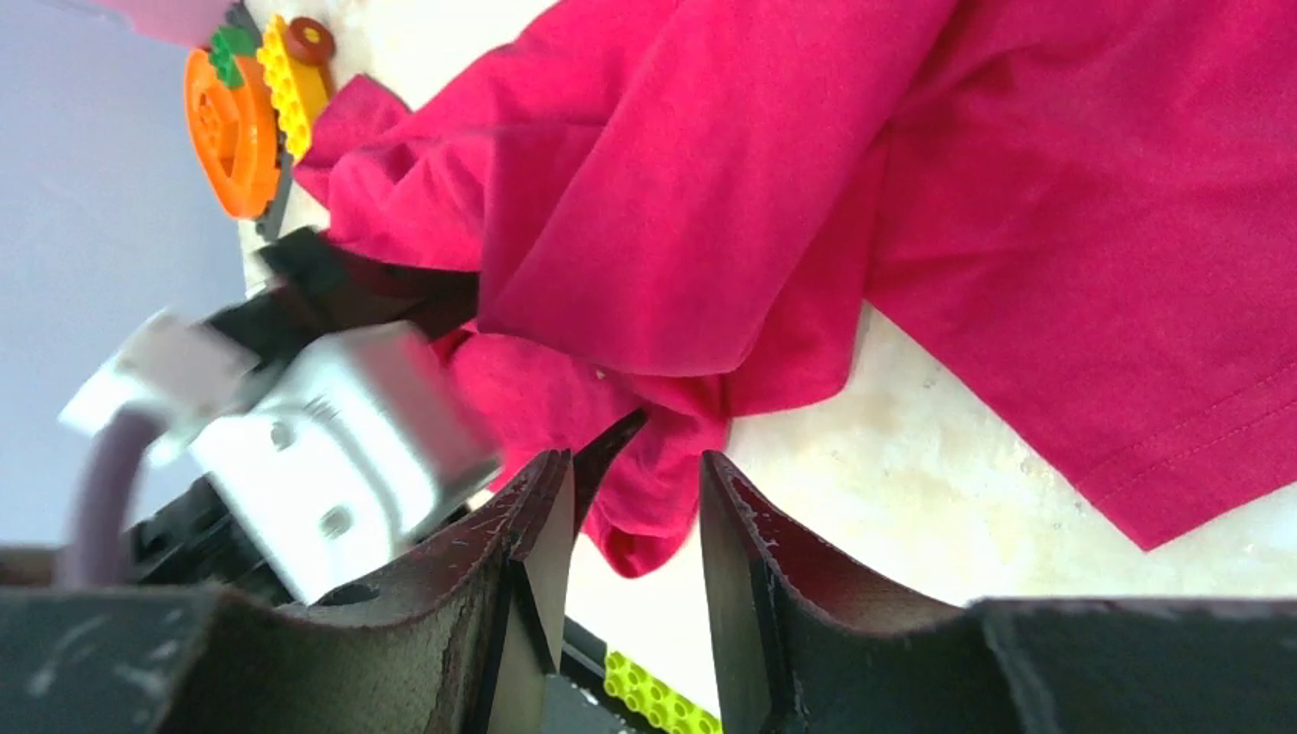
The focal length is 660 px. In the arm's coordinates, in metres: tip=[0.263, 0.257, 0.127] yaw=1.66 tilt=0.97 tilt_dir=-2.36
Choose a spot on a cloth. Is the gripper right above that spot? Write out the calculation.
Cloth: pixel (699, 168)
Where the gripper would land: (854, 388)
Error right in the picture: about -0.025 m
Error up in the picture: about 0.070 m
Picture right, in the arm's axes = (cos(yaw), sin(yaw)) = (cos(1.66), sin(1.66)) = (-0.089, 0.996)
Picture up, in the arm's axes = (-sin(yaw), cos(yaw)) = (-0.996, -0.089)
Move = error right * picture right + error up * picture up = -0.025 * (-0.089, 0.996) + 0.070 * (-0.996, -0.089) = (-0.067, -0.031) m
Goal = tip + move = (0.263, 0.257) + (-0.067, -0.031) = (0.196, 0.226) m
Distance to move = sqrt((-0.067)^2 + (-0.031)^2) = 0.074 m
Lined up (within 0.02 m)? 0.074 >= 0.02, so no
